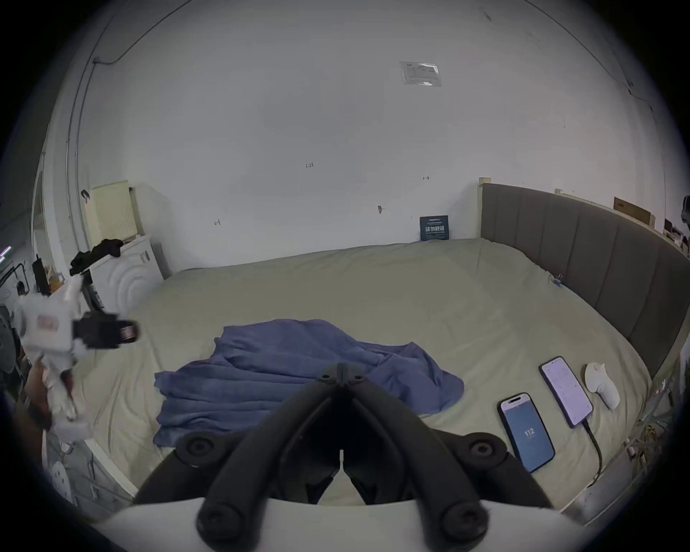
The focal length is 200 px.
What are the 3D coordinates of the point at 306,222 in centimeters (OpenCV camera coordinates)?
(-21.0, -29.4, 107.2)

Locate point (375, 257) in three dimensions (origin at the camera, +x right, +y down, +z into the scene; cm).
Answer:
(13.4, -8.5, 89.4)

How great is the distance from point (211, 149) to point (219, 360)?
1.166m

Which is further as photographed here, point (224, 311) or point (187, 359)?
point (224, 311)

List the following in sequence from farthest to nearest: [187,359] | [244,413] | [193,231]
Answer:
[193,231], [187,359], [244,413]

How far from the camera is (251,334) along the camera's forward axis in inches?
18.80

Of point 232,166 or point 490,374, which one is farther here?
point 232,166

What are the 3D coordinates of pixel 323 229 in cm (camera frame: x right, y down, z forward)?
(-11.7, -25.4, 108.9)

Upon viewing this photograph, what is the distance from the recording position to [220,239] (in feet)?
3.651

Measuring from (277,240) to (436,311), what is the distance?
3.049 ft

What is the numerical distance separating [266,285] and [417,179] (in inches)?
35.69

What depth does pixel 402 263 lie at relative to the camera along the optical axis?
782 millimetres

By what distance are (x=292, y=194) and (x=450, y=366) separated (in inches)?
40.51

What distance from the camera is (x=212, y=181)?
3.155 ft

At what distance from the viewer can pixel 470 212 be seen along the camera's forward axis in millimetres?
1019

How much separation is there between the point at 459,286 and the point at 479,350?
25.4cm

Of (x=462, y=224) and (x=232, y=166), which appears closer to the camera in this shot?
(x=232, y=166)

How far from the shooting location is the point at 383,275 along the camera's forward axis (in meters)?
0.712

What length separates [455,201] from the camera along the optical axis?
100.0 centimetres

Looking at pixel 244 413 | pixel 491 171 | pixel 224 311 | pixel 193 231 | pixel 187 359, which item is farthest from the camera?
pixel 193 231

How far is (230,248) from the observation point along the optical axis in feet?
3.737

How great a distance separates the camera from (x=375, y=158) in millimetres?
926

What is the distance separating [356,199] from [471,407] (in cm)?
99.8
